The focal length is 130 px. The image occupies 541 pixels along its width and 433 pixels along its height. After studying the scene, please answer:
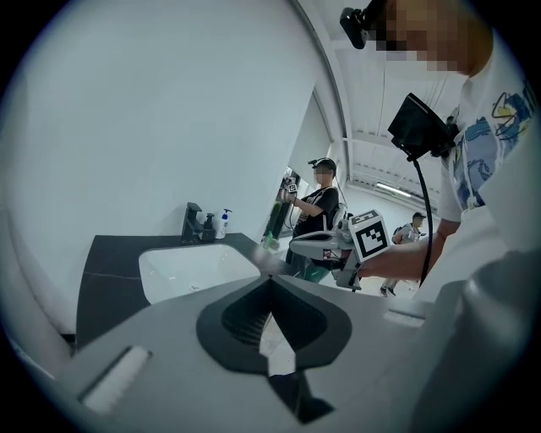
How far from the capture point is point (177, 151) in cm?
42.6

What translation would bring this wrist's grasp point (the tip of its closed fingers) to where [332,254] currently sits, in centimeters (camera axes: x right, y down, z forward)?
(11.0, 2.2, 11.7)

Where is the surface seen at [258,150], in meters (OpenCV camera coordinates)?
(-0.082, -0.410, 0.761)

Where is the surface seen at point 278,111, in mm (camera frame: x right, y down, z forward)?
(52, -738, 757)

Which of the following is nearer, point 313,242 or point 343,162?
point 313,242

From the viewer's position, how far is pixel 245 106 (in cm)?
57.1

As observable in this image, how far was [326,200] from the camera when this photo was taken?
1012mm

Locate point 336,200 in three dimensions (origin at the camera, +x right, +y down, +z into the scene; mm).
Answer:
(580, -126, 1051)

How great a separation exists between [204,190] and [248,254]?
0.39 metres

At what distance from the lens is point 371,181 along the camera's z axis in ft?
12.28

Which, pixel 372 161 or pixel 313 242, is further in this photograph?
pixel 372 161

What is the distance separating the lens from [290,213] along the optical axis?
2.04 metres

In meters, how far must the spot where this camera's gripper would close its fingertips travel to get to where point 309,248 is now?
0.15

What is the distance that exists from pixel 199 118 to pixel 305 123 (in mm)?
1457

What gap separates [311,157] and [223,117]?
65.00 inches

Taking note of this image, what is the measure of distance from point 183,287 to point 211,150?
0.62 meters

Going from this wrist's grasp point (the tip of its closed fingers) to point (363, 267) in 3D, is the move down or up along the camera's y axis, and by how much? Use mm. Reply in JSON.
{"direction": "down", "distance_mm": 55}

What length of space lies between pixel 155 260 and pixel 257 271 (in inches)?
16.62

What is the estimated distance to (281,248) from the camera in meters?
1.70

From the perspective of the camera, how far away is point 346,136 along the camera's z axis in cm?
225.6

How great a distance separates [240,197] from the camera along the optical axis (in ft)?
2.58

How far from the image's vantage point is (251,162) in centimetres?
75.4

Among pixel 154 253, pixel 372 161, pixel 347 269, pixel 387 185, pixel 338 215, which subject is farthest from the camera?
pixel 387 185

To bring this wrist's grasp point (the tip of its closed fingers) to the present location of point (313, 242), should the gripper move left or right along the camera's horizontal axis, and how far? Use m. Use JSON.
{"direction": "right", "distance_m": 0.075}

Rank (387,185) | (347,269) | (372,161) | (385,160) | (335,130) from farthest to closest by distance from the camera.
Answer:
1. (387,185)
2. (372,161)
3. (385,160)
4. (335,130)
5. (347,269)

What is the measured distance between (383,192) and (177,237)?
5.49m

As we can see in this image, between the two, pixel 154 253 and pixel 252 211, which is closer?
pixel 154 253
